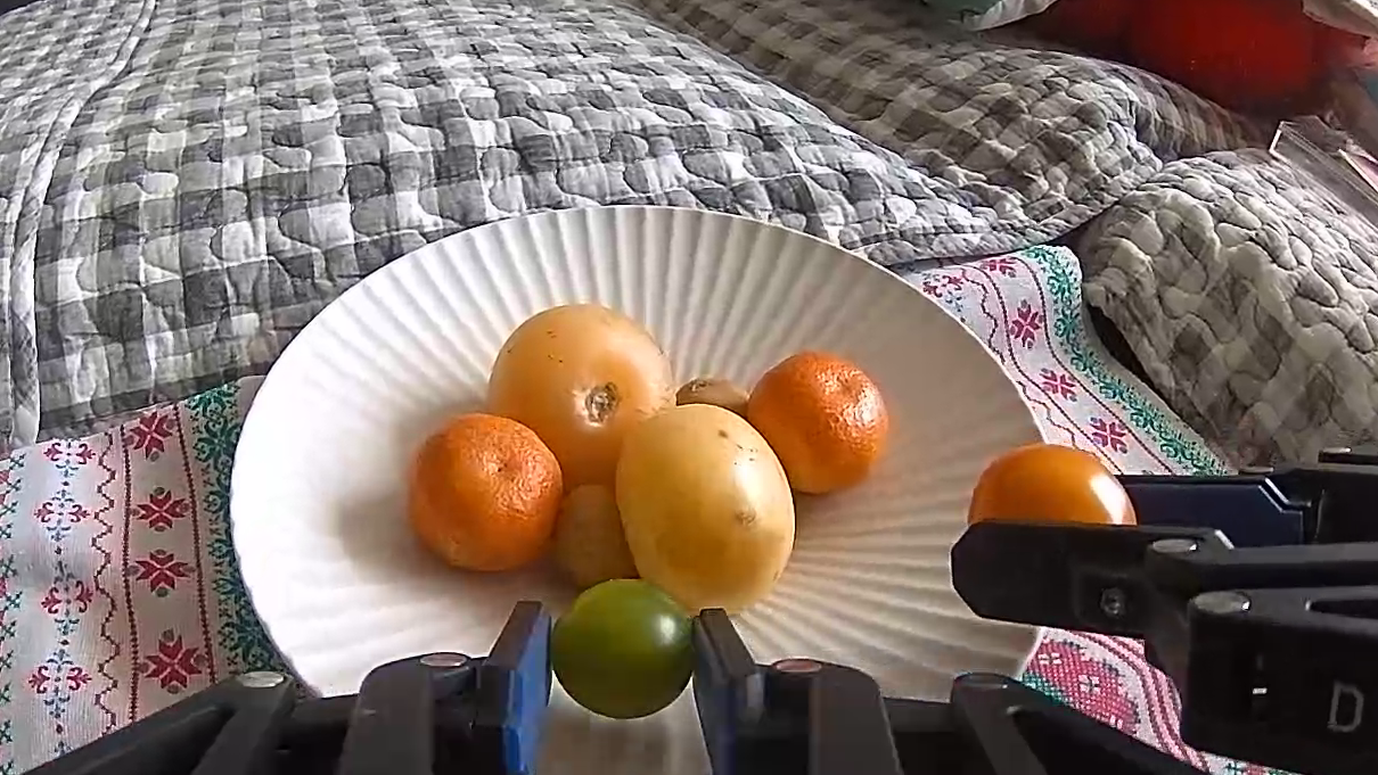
Question: In this image, would the white ribbed plate located at (344, 587) be right or left of the green tomato located at (622, 649)? Answer in JSON.
Answer: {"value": "left"}

Question: Is the green tomato located at (622, 649) thinner than 1.3 cm in width? Answer in JSON.
Answer: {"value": false}

